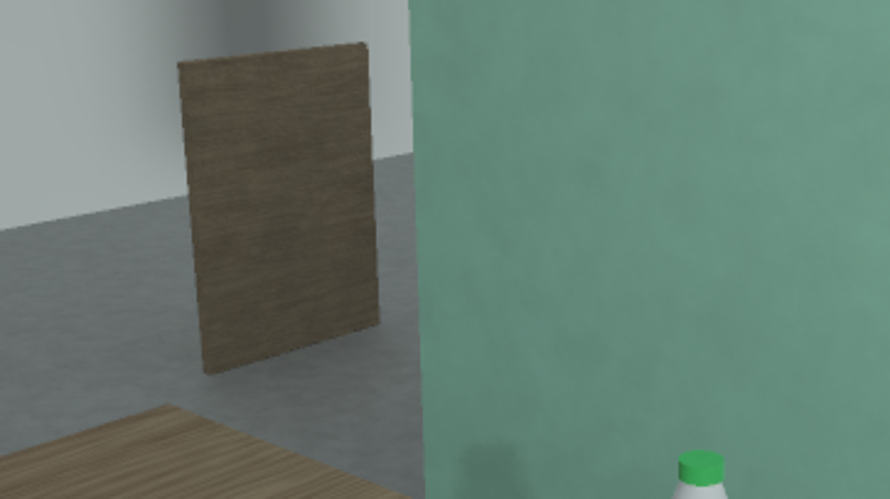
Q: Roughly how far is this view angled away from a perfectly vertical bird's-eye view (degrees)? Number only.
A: 76
